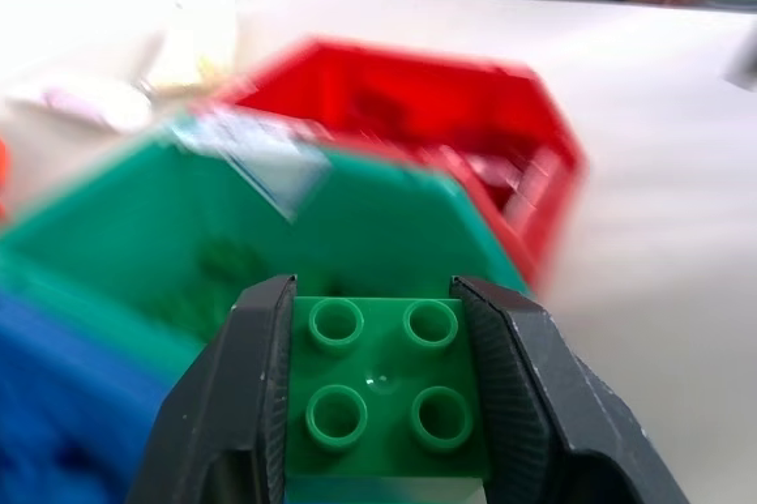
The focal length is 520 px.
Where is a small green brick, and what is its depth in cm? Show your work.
Position in the image: (384, 415)
Opposite edges: (387, 299), (387, 502)
Size in the image = 502 - 299 = 203 px
Physical size ~ 3.2 cm
Distance from the camera = focal length * physical size / size in the image = 520 * 3.2 / 203 = 8.2 cm
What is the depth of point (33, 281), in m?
0.168
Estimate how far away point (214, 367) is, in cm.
6.4
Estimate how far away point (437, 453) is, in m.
0.072
